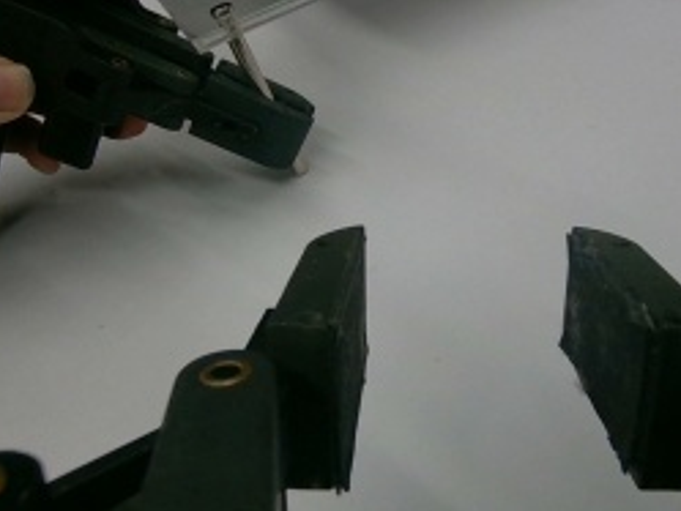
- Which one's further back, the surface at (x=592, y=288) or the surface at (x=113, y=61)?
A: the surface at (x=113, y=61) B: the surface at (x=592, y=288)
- A: the surface at (x=113, y=61)
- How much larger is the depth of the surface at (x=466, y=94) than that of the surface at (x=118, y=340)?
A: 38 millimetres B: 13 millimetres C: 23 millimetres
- A: 38 millimetres
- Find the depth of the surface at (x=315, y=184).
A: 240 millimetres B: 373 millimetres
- A: 240 millimetres
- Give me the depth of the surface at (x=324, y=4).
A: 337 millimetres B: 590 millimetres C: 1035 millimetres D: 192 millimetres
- A: 337 millimetres
